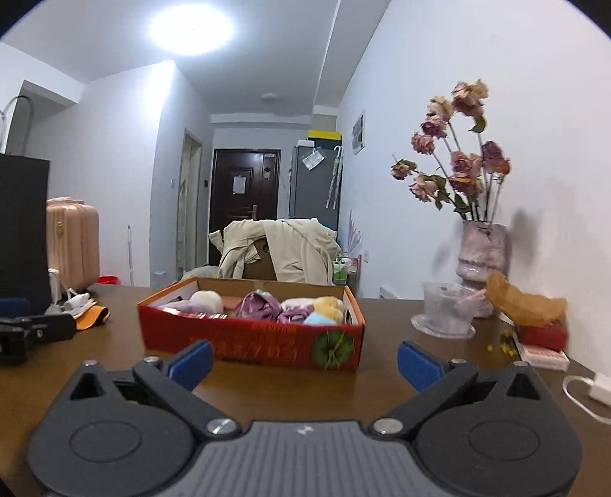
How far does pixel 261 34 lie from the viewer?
77.52 inches

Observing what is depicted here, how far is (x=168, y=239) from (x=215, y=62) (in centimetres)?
222.8

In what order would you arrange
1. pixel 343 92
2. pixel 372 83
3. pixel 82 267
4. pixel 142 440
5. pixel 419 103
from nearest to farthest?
pixel 142 440
pixel 82 267
pixel 419 103
pixel 372 83
pixel 343 92

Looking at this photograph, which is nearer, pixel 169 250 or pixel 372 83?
pixel 372 83

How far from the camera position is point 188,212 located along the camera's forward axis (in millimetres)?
4039

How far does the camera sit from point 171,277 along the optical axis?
10.903 ft

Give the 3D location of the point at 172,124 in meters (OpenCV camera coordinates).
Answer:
(-1.595, -1.774, 2.720)

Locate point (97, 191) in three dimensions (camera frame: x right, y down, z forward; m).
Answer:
(-2.351, -0.939, 2.430)

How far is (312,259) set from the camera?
4.072 feet

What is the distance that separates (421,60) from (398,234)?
3.102 feet

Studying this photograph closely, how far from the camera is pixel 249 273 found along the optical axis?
1.256 meters

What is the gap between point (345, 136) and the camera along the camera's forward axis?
2.883 m

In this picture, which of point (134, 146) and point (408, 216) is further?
point (134, 146)

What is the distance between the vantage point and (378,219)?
179.8cm

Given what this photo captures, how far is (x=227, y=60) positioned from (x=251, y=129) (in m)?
2.062

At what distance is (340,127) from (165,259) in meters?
2.725

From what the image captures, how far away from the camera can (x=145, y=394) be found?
0.243 feet

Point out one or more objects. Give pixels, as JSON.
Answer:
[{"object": "white cable", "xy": [565, 384]}]
